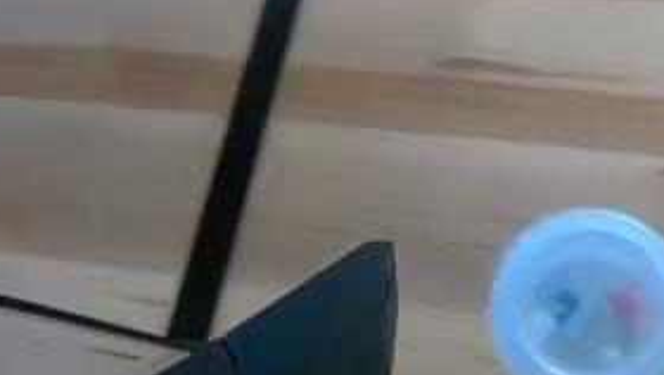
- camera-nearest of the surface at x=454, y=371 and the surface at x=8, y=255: the surface at x=454, y=371
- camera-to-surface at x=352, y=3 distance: 0.23 m
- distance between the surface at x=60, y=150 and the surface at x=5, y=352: 0.06 m
